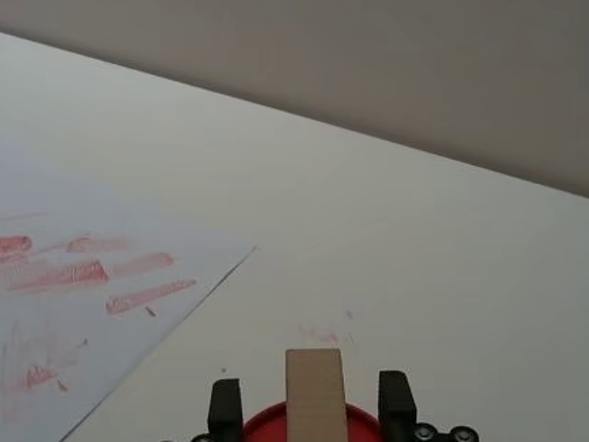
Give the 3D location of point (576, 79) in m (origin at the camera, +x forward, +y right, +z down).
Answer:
(0.343, 0.172, -0.086)

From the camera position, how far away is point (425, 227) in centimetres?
31.8

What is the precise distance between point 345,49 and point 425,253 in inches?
6.73

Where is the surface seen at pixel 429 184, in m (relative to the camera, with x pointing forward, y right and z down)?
(0.354, 0.085, -0.023)

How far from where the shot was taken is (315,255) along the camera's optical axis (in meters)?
0.293

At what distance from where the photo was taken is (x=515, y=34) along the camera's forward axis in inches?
13.61

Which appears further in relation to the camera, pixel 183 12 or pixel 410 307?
pixel 183 12

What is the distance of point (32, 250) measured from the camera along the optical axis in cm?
28.4

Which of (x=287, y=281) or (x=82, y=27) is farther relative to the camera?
(x=82, y=27)

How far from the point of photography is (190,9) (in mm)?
436

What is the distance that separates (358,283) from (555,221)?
0.134 meters

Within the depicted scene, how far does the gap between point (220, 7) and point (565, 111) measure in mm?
252

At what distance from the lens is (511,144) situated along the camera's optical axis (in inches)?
14.88

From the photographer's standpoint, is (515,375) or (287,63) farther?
(287,63)

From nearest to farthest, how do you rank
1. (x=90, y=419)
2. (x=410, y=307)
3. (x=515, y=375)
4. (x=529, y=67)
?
(x=90, y=419)
(x=515, y=375)
(x=410, y=307)
(x=529, y=67)

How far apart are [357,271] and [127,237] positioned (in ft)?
0.400

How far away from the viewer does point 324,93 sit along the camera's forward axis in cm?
42.0

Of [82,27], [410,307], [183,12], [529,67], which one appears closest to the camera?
[410,307]

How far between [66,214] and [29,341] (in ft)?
0.304

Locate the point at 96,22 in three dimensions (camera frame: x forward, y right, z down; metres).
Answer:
(0.481, -0.167, -0.167)

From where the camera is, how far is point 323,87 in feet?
1.373

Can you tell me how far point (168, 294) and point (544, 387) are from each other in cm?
17.3

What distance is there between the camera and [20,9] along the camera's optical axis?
0.512 m
